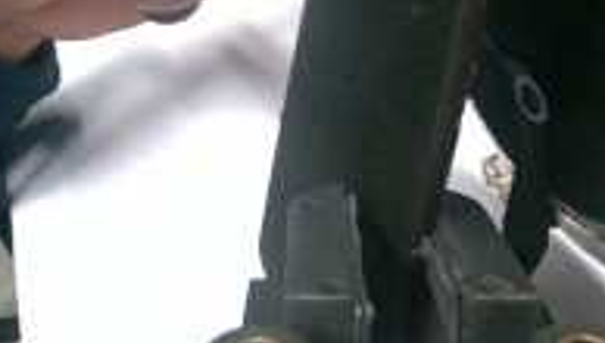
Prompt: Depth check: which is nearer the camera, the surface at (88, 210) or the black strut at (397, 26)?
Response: black strut at (397, 26)

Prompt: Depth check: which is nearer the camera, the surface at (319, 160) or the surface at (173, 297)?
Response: surface at (319, 160)

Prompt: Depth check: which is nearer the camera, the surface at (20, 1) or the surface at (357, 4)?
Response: surface at (357, 4)

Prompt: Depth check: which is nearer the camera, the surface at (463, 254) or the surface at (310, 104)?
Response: surface at (463, 254)

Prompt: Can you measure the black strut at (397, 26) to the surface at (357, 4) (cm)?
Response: 1.2

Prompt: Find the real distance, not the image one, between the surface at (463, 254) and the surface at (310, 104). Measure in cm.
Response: 5.1

